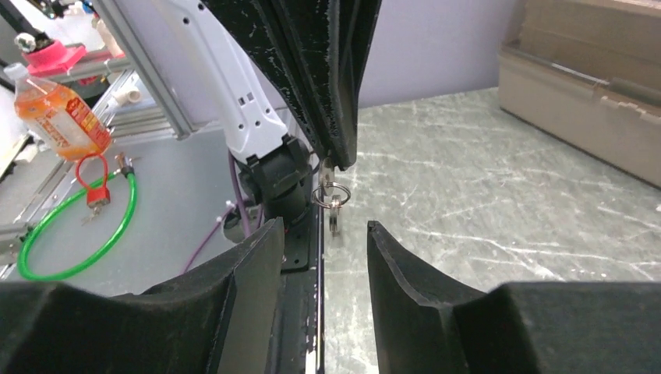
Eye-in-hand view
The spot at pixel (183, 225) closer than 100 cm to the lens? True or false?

True.

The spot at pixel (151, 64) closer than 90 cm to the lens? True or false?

True.

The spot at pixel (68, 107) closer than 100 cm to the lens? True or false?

True.

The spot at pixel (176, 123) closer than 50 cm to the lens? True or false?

False.

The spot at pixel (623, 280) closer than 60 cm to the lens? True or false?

True.

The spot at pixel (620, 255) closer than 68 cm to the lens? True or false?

True.

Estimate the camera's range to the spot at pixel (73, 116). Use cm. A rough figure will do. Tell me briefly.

About 65 cm from the camera.

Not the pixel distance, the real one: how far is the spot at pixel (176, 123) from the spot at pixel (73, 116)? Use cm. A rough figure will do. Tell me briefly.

My estimate is 19 cm.

